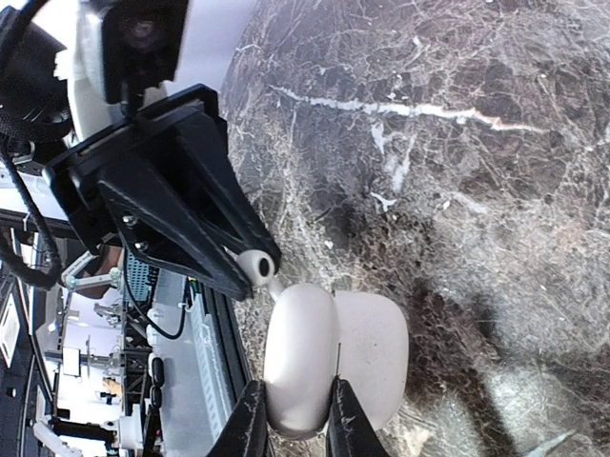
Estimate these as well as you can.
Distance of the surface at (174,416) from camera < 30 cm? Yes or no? no
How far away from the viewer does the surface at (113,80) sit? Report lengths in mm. Around 94 mm.
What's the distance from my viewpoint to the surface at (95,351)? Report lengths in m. Roughly 2.737 m from the viewpoint.
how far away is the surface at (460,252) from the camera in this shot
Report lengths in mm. Depth: 111 mm.
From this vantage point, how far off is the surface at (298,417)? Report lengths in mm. It's about 82 mm away.
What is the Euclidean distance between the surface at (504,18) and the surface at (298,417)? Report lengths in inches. Roughly 6.5 in.
